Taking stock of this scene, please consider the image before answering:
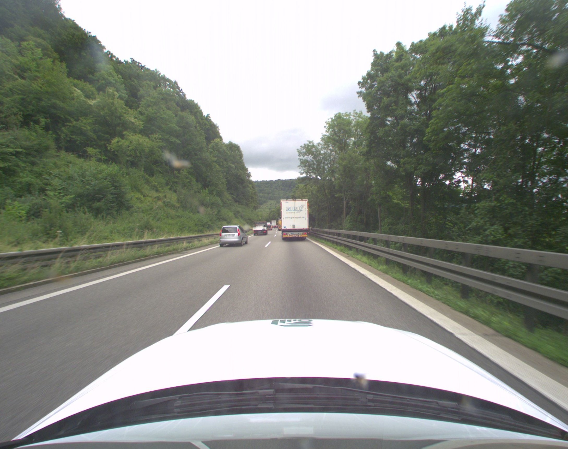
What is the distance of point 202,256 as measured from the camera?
12898mm

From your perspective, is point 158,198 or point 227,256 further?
point 158,198

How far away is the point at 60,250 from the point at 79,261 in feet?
2.05

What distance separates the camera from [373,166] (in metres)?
23.5

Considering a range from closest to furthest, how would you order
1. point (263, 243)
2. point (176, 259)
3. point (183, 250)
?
point (176, 259) < point (183, 250) < point (263, 243)

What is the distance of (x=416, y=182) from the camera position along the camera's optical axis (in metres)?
17.9

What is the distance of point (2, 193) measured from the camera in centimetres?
2151

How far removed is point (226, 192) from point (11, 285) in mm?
64151

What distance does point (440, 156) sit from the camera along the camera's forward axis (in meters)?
13.3

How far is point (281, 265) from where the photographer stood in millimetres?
9122

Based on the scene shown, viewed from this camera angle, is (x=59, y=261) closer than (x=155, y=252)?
Yes

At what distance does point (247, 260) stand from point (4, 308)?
7068 millimetres

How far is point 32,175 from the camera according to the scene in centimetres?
2423

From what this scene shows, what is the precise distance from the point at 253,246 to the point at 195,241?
4.61m

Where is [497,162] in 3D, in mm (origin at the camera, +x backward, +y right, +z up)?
(-8931, 7679, 2208)

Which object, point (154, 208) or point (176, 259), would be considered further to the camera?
point (154, 208)

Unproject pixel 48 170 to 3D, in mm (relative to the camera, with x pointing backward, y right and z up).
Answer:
(-25471, -23315, 5306)

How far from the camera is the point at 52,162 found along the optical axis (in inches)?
1055

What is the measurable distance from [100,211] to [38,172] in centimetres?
722

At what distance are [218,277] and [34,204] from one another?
23.0 meters

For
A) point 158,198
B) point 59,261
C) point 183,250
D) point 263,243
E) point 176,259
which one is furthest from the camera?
point 158,198

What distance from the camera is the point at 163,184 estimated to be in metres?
41.7

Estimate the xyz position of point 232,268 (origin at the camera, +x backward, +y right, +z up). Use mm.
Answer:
(-8870, -1779, -1514)
